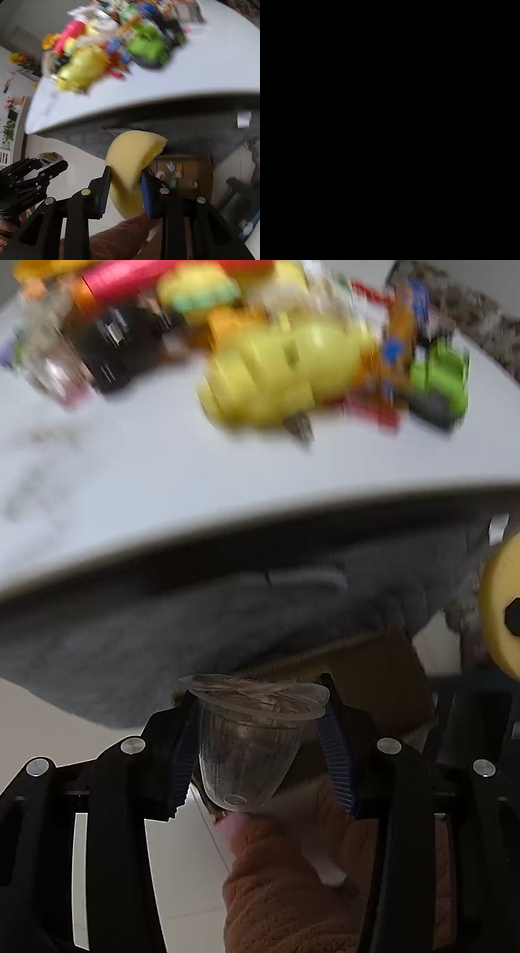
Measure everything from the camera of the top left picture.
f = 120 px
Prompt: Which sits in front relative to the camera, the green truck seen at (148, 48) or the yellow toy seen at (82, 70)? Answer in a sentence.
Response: It looks like the green truck is nearer.

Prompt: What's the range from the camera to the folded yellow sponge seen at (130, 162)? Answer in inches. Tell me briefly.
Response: Maybe 4.1 inches.

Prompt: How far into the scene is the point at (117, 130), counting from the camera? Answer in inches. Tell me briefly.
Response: Looks like 10.3 inches.

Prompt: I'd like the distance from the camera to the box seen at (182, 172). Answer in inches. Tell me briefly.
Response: Close to 28.3 inches.

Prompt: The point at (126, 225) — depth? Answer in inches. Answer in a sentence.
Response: The depth is 17.5 inches.

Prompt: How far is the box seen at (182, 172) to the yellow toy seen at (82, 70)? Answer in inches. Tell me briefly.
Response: Around 30.9 inches.

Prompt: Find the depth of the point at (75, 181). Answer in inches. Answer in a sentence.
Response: That's 42.4 inches.

